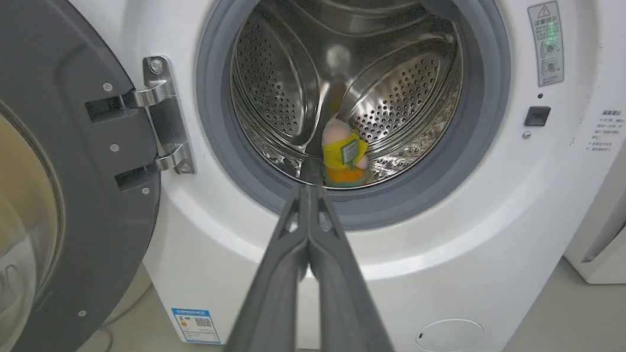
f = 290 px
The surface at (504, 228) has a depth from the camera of 362 millimeters.
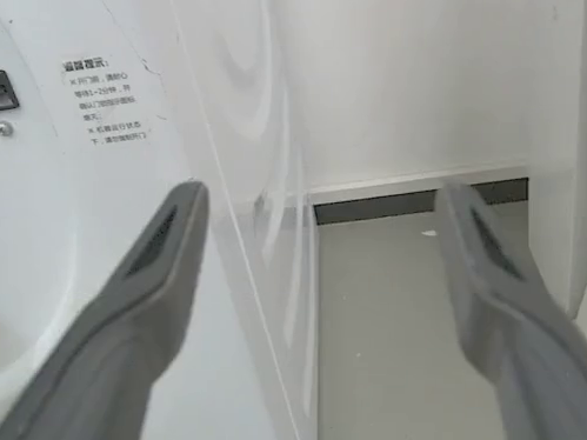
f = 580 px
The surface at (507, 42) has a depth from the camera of 763 millimeters.
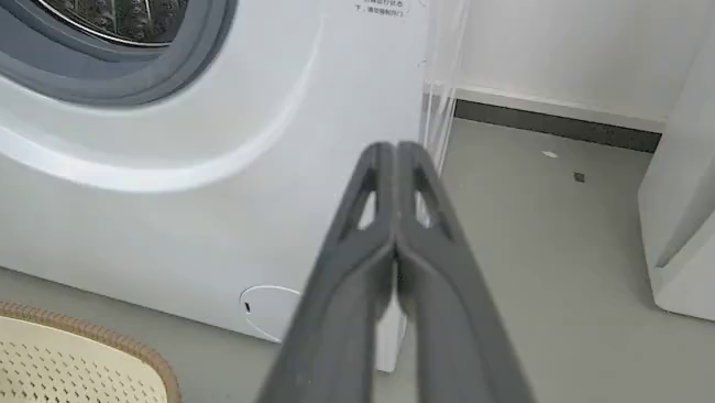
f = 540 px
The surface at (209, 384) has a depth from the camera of 634 millimeters.
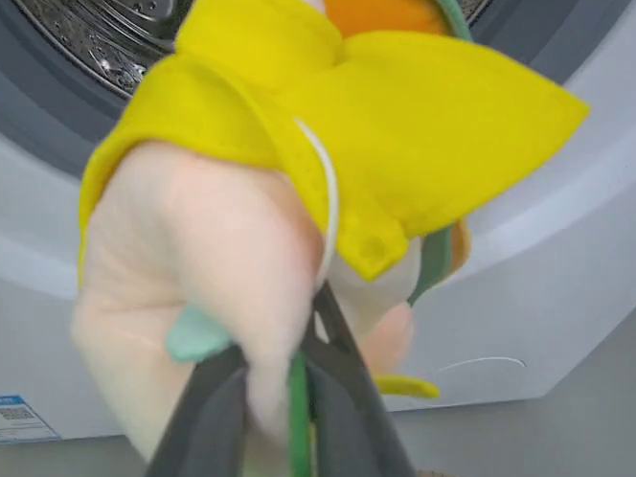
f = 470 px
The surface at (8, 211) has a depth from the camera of 263 millimeters.
